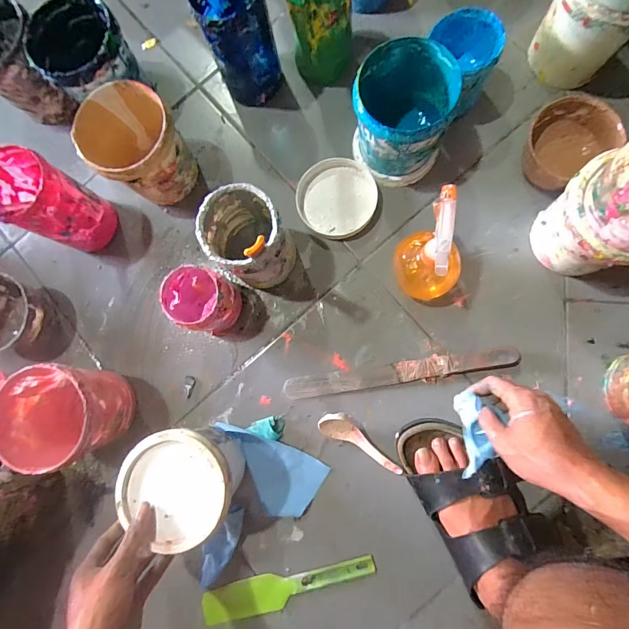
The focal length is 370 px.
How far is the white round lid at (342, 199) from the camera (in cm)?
55.9
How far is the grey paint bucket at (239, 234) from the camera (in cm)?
50.2
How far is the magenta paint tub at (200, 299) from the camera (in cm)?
52.1
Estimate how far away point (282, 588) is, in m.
0.50
